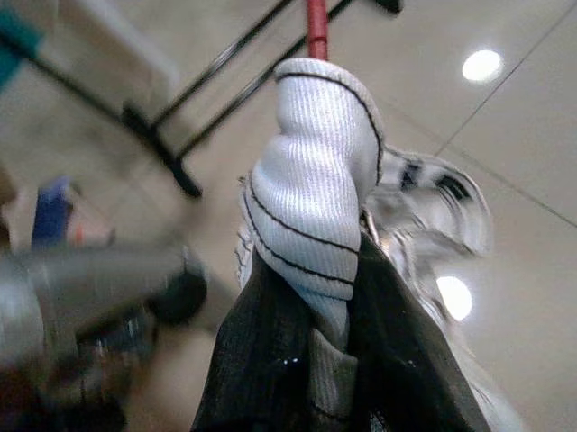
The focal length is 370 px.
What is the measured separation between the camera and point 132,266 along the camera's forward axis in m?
0.456

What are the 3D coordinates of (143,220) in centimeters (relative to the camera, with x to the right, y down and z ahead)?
(-39.7, 1.9, 100.3)

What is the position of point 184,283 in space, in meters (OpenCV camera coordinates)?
(-0.149, 0.102, 0.526)

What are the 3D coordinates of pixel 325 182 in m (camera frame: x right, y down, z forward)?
(0.007, -0.005, 0.064)

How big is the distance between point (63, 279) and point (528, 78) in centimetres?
90.3

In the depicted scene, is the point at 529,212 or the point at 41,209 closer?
the point at 529,212

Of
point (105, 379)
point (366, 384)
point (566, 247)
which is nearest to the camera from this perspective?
point (366, 384)

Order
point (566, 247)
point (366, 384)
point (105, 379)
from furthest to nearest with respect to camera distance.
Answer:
point (105, 379) > point (566, 247) > point (366, 384)

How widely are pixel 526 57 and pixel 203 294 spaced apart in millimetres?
817

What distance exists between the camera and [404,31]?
0.890m

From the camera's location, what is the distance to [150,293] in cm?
47.7

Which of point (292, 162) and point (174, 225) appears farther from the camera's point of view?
point (174, 225)

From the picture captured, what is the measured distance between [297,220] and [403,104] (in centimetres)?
85.9

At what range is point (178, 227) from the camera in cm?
95.3

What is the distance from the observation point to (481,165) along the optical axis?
0.747 m

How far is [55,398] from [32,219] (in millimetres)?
443

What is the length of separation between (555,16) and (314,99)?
3.275ft

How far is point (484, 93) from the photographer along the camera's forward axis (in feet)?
2.574

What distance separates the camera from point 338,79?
0.067 m

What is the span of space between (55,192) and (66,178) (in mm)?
48

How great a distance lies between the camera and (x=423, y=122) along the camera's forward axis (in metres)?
0.813

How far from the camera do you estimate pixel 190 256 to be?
60.8 centimetres

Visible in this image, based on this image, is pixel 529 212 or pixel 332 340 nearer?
pixel 332 340
